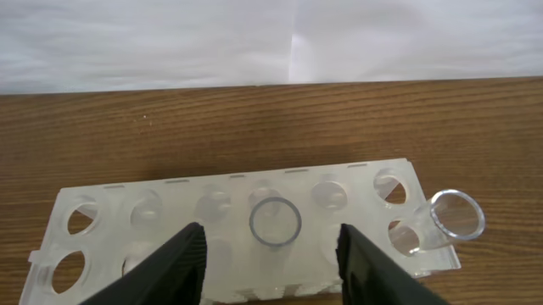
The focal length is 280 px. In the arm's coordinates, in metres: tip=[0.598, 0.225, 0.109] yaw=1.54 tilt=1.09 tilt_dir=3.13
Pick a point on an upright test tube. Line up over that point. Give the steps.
Upright test tube: pixel (276, 222)
Going straight down, the gripper lands at: (272, 261)
Offset right in the image ≈ 0.001 m
Offset up in the image ≈ 0.017 m
Image right, in the arm's axes = (cos(yaw), sin(yaw)) = (cos(1.54), sin(1.54)) = (0.031, 1.000)
Image up, in the arm's axes = (-sin(yaw), cos(yaw)) = (-1.000, 0.031)
Move = offset right × image right + offset up × image up = 0.001 × (0.031, 1.000) + 0.017 × (-1.000, 0.031) = (-0.017, 0.002) m
Target = tip + move = (0.598, 0.225) + (-0.017, 0.002) = (0.581, 0.227) m
Length of the move = √((-0.017)² + 0.002²) = 0.017 m
Lined up already (within 0.02 m)? 0.017 < 0.02, so yes
